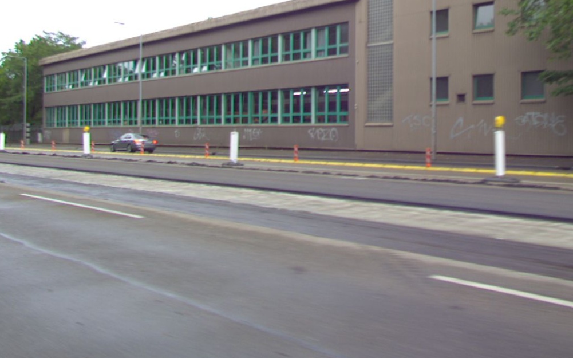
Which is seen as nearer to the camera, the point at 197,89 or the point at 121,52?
the point at 197,89

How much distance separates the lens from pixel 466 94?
29.1m

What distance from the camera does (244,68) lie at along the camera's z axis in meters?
47.7

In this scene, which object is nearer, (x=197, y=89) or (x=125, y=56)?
(x=197, y=89)

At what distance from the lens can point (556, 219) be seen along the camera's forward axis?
27.7 ft

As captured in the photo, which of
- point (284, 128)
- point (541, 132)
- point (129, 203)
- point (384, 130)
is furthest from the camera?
point (284, 128)

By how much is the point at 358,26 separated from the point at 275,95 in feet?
34.3

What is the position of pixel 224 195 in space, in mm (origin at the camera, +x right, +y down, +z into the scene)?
(-1405, 358, 13923)

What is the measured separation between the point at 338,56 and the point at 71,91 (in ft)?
128

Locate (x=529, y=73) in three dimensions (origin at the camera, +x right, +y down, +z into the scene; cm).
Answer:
(1192, -497, 2634)

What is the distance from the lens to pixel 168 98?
53458 millimetres

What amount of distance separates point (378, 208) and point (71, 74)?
6625 cm

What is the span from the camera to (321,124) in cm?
3777

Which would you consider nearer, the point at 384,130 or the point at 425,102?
the point at 425,102

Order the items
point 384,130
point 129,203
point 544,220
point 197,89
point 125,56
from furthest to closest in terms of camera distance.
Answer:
point 125,56 > point 197,89 > point 384,130 > point 129,203 > point 544,220

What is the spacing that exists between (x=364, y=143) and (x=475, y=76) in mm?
8652

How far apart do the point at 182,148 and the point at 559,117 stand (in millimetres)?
34232

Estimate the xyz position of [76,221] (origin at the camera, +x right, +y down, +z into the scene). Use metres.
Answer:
(-3.51, 0.67, 10.54)

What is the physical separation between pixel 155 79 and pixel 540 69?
3811cm

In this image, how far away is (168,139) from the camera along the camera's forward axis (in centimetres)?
5367

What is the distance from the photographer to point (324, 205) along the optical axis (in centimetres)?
1149

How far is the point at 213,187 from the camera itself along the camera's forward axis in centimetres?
1582

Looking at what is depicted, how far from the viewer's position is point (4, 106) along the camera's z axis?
7568 centimetres
